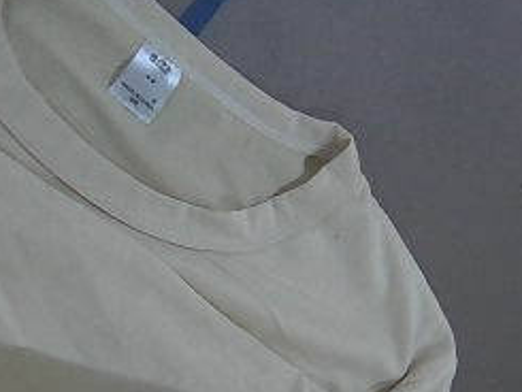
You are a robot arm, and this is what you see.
Operator: With pixel columns counted from the left edge, is the centre column minus the cloth seen at column 50, row 390's column negative or positive?
Robot: positive
Operator: After turning this image 90 degrees to the left, is the cloth seen at column 50, row 390 in the bottom or top half?
Robot: bottom
